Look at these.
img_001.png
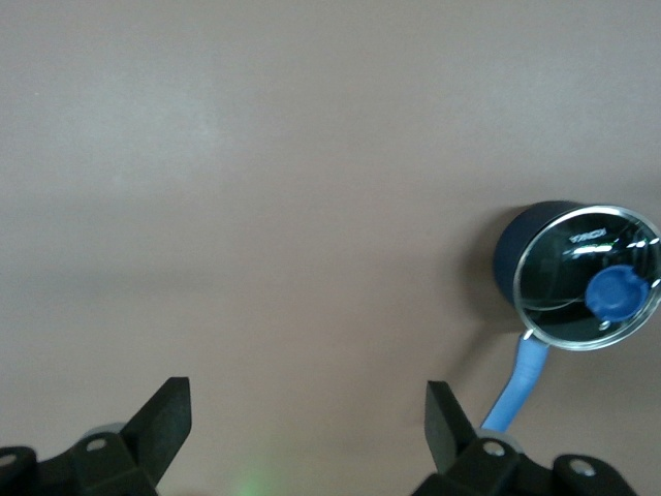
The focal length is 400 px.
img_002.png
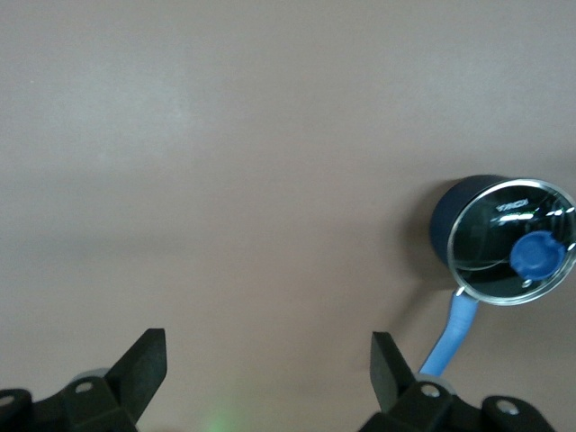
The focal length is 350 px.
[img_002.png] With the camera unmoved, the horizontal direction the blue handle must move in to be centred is left.
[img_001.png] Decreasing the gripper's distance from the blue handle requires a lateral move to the right.
